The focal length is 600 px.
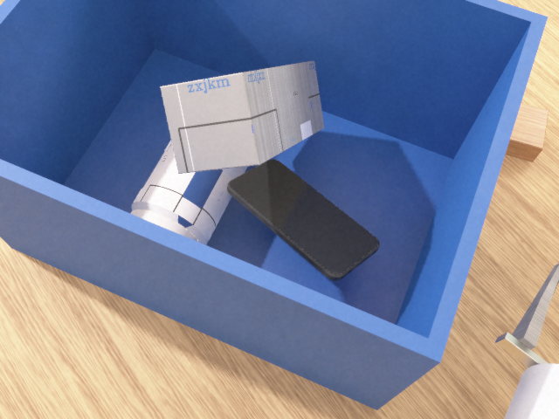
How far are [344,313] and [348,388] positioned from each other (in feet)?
0.610

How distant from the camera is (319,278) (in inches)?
24.10

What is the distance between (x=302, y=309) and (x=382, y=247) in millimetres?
261

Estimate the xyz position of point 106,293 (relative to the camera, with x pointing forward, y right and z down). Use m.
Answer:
(0.603, -0.173, 0.084)

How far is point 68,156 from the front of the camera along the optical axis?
0.638 metres

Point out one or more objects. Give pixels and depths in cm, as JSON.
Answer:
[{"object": "box", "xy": [242, 116], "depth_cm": 43.9}, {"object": "phone", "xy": [304, 219], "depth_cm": 56.9}]

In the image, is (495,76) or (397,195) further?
(397,195)

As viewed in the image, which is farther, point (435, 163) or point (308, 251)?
point (435, 163)

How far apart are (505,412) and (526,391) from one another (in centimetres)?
15.2

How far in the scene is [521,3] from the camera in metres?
0.786

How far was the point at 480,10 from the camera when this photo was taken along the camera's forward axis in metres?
0.492

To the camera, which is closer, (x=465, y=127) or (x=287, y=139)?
(x=287, y=139)

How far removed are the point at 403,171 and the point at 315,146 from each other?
0.335ft

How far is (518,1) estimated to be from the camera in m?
0.788

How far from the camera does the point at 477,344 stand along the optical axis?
1.938 ft

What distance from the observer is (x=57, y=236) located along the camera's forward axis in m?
0.491

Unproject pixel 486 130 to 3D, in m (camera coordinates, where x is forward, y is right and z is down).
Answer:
(0.493, 0.169, -0.065)

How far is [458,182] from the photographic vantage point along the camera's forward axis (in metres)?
0.538
